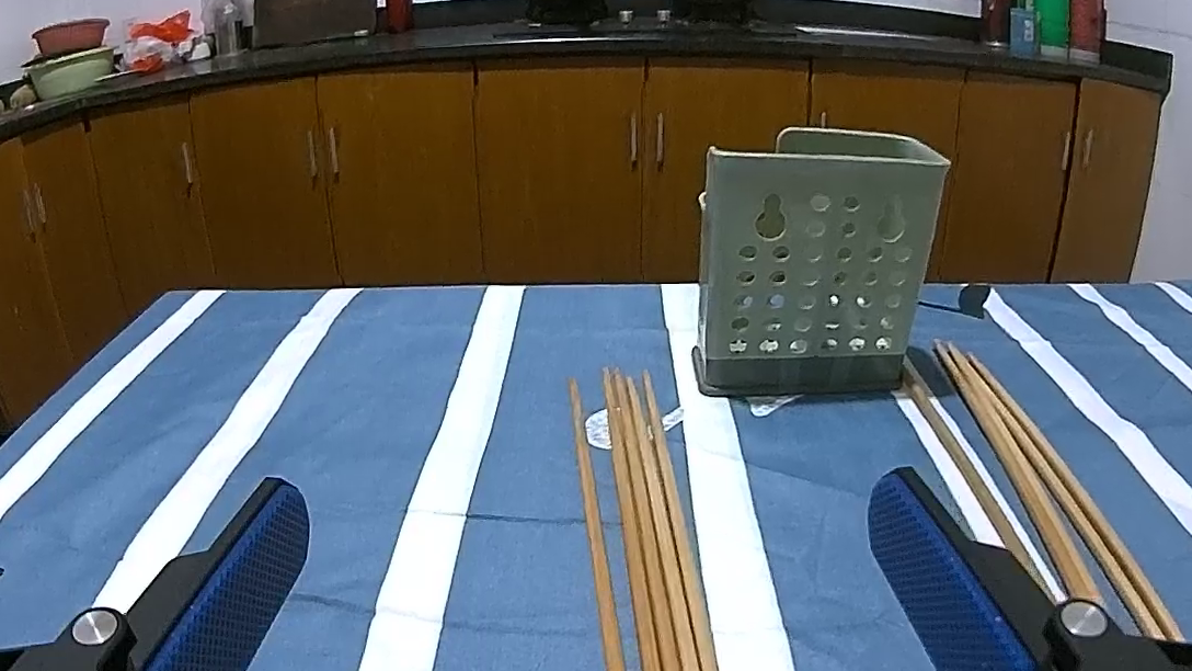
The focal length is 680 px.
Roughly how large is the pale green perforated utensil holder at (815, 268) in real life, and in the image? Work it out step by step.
Physical span ≈ 15.6 cm
Edges: (816, 393), (827, 129)
Apparent span = sqrt((827 - 816)^2 + (393 - 129)^2) = 264 px
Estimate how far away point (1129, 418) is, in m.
0.326
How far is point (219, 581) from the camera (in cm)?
8.1
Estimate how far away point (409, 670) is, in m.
0.213
